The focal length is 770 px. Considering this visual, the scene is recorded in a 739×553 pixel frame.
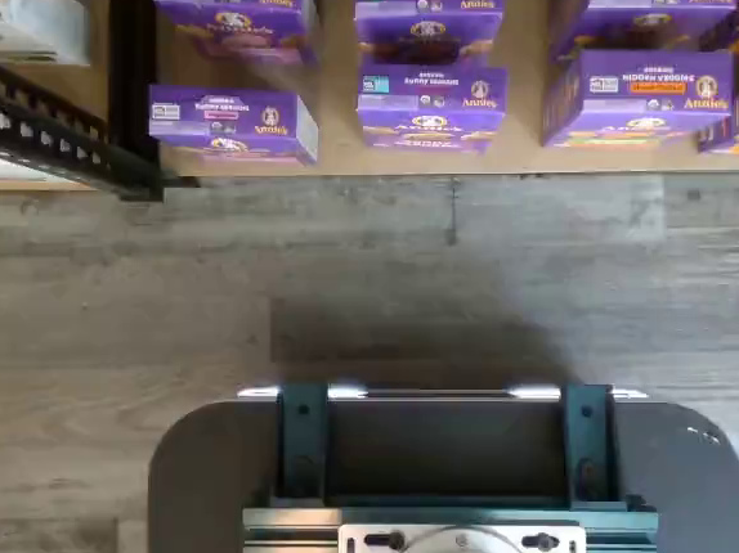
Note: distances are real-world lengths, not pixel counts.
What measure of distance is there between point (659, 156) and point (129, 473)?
79.7cm

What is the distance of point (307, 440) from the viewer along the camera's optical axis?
2.172 ft

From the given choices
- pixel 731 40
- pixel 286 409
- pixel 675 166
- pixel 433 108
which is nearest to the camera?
pixel 286 409

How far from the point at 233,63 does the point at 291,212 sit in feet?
0.662

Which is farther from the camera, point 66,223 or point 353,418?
point 66,223

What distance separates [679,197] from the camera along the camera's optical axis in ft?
3.315

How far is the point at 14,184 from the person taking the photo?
995 mm

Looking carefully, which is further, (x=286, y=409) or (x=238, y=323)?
(x=238, y=323)

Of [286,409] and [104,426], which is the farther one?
[104,426]

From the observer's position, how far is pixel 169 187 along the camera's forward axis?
104.5cm

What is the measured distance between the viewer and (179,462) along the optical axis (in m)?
0.691

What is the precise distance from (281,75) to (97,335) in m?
0.426

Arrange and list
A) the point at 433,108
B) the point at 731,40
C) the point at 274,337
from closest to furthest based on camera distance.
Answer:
the point at 433,108
the point at 731,40
the point at 274,337

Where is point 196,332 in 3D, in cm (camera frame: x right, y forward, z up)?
(-23.2, 104.6, -7.5)

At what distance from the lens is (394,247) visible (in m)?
1.031

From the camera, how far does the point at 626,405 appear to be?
673mm

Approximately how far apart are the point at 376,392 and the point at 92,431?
508 millimetres

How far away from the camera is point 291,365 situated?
1.039 metres

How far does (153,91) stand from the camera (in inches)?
29.37

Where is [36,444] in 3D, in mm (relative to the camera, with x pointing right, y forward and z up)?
(-447, 1061, -226)

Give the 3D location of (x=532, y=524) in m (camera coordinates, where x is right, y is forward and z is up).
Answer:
(0.128, 0.606, -0.194)

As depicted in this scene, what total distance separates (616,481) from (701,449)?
98 mm

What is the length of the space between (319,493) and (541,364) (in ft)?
1.566
